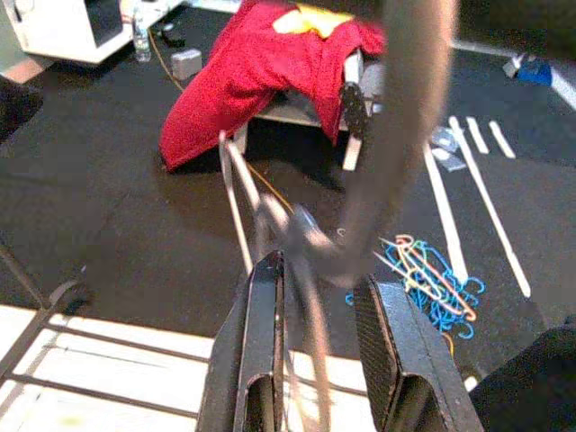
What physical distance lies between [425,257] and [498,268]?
24.5cm

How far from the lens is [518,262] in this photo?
121.6cm

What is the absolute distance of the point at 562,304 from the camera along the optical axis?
1113 mm

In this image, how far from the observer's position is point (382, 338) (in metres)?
0.074

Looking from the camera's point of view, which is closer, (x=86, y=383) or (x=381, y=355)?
(x=381, y=355)

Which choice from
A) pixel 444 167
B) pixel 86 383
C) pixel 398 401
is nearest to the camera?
pixel 398 401

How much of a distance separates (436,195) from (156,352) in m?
1.117

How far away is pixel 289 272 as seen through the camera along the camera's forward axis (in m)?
0.094

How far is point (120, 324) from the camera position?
0.909 m

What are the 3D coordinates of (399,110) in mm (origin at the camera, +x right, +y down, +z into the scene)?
(22, -20, 72)

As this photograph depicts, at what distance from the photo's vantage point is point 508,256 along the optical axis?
4.037 ft

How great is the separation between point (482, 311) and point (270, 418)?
116.2 cm

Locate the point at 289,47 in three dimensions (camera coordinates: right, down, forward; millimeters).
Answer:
(6, -509, 1131)

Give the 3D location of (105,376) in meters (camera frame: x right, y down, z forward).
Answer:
(-0.411, 0.373, 0.824)

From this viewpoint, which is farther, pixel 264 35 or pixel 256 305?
pixel 264 35

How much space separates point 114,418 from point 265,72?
0.951 metres

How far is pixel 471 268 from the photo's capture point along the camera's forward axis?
1166mm

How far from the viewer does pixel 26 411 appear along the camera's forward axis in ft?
2.502

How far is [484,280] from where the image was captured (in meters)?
1.140

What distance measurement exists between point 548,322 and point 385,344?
1.270 meters

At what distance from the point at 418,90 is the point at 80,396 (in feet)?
3.160

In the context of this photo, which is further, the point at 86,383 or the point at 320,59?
the point at 320,59

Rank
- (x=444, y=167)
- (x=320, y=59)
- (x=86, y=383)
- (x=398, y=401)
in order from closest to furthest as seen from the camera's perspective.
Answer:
(x=398, y=401) < (x=86, y=383) < (x=320, y=59) < (x=444, y=167)
